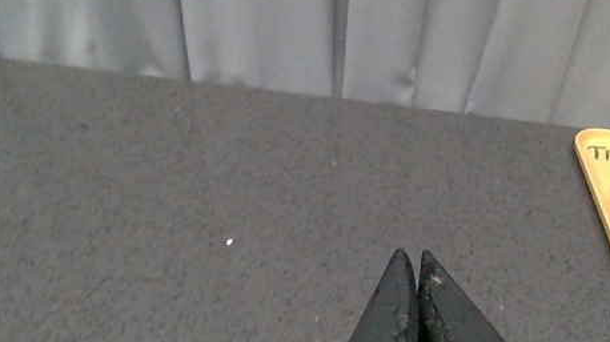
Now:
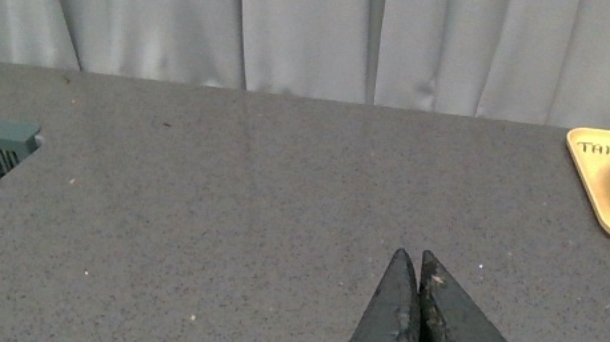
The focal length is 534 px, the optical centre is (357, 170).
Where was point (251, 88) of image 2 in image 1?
[195, 77]
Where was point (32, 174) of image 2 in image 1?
out of view
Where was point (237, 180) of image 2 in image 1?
[160, 202]
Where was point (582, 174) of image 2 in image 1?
[594, 190]
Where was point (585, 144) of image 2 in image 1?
[597, 149]
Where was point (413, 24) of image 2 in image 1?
[387, 1]
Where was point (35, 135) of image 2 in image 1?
out of view
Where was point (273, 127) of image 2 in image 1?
[217, 128]
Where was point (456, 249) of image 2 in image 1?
hidden
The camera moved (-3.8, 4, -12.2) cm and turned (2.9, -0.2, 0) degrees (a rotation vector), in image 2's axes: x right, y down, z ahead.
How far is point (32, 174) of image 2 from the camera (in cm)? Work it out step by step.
Match in image 1: out of view, so can't triangulate
Depth ≈ 56.6 cm
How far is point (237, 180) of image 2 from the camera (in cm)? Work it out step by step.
Match in image 1: (160, 202)
Lens distortion: small
With the camera's turn undone = (160, 202) rotated by (-2.9, 0.2, 0) degrees = (161, 229)
Disparity in x = 161 - 237 = -76 px
Pixels from centre = 161 - 357 = -196 px
Depth = (focal length · move right - pixels from centre · move ahead) / disparity = (534 · (-3.8) - (-196) · (-12.2)) / (-76) = (-2029.2 - 2391.2) / (-76) = -4420.4 / (-76) = 58.2 cm
